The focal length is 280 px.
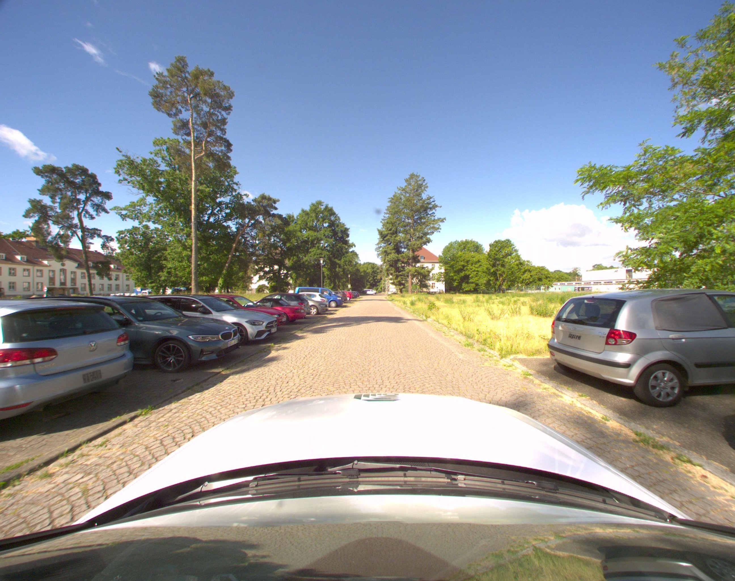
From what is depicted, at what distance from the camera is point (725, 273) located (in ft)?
22.4

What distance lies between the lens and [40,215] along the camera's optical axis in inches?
1581

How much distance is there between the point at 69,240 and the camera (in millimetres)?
44169

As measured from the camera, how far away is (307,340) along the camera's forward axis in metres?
8.55

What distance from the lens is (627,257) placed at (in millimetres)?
8170

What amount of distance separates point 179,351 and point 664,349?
25.9ft

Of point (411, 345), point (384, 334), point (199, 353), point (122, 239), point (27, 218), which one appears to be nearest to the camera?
point (199, 353)

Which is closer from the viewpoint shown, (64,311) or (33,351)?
(33,351)

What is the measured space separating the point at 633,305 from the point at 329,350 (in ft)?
18.9

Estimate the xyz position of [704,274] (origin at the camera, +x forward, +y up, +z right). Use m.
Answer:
(6.55, 0.34, 7.90)

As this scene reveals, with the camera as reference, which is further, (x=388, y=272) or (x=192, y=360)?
(x=388, y=272)

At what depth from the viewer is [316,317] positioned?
644 inches

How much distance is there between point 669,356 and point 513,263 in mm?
54744

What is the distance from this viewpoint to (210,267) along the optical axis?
47501 mm

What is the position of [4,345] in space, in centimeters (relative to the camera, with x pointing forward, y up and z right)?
(292, -59, -391)

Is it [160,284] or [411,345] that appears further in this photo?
[160,284]

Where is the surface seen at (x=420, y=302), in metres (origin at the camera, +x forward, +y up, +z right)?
(26.94, -1.33, 4.67)

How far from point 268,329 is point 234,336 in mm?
2393

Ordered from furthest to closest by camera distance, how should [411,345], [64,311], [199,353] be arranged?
[411,345] > [199,353] > [64,311]

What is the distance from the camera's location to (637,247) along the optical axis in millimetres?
8582

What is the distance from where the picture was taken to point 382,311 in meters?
19.4

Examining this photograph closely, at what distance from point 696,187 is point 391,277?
61.7m

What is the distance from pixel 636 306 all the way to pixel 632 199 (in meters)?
5.70
